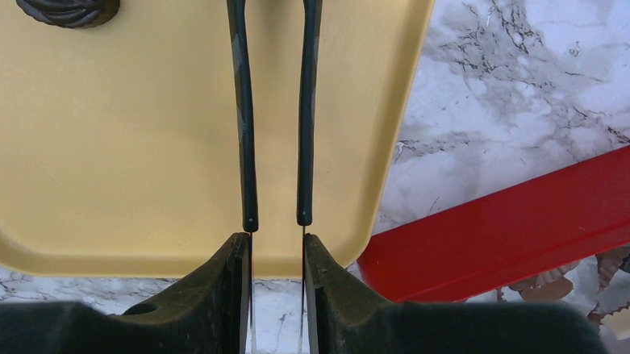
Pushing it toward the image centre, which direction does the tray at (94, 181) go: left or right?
right
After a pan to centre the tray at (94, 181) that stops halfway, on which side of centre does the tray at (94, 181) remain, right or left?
left
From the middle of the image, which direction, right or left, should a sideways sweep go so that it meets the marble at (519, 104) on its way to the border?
right
